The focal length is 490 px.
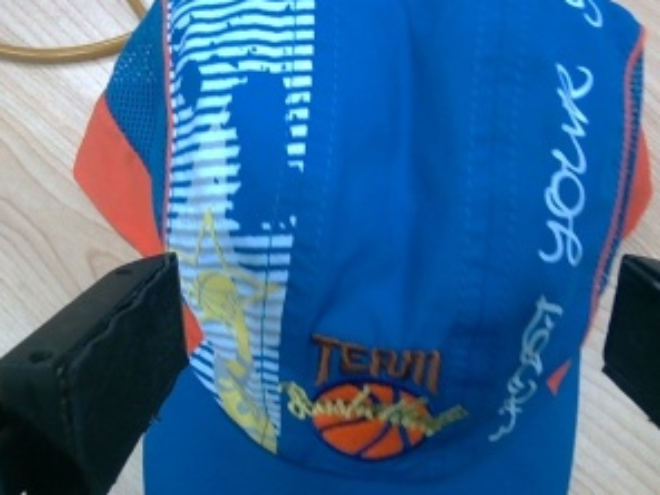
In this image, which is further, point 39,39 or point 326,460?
point 39,39

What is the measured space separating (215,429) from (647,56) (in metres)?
0.238

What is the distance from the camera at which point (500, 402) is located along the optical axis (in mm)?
130

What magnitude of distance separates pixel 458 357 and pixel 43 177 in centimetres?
17.1

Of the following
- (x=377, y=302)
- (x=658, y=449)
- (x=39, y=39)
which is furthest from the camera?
(x=39, y=39)

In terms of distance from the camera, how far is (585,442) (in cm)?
18.3

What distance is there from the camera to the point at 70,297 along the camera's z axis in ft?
0.608

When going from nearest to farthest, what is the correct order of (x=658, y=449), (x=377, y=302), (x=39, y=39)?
(x=377, y=302)
(x=658, y=449)
(x=39, y=39)

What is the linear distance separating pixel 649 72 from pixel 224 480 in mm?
242

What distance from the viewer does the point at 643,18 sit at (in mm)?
213

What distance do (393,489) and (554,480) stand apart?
0.214ft

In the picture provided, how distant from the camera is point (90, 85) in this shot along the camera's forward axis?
20.1cm

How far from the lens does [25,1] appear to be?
0.680 feet

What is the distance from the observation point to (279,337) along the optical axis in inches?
4.94

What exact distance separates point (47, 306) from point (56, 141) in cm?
6.6

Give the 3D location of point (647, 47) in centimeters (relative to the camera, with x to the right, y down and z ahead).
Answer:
(14.4, -9.0, 21.0)

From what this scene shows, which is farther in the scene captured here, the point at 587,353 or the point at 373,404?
the point at 587,353

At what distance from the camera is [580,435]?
183 mm

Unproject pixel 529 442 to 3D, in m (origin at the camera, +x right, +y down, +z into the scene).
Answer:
(0.072, 0.071, 0.172)

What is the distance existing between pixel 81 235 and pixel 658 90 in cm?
25.1

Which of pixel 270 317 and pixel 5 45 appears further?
pixel 5 45

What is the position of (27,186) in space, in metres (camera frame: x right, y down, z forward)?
(-0.118, -0.024, 0.193)

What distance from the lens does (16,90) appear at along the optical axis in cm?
20.0
